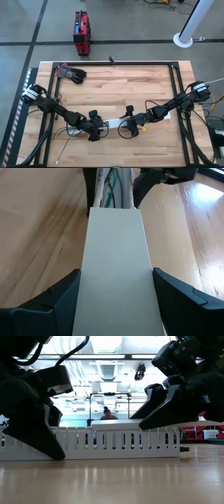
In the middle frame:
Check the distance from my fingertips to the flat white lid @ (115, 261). ~14 mm
